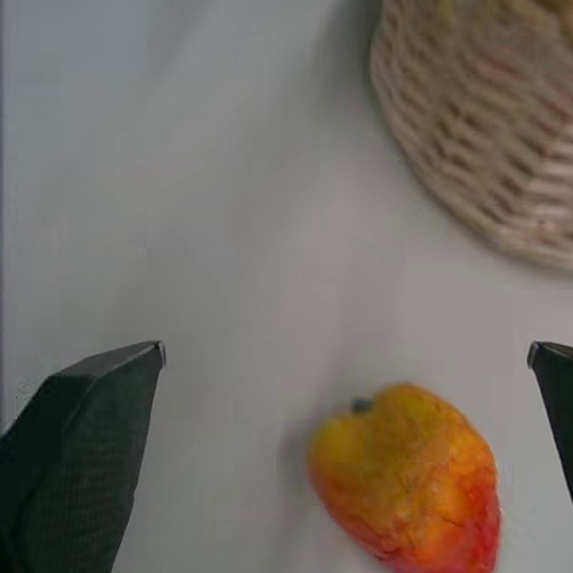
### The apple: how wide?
6.1 centimeters

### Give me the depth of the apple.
The apple sits about 13.9 centimeters away.

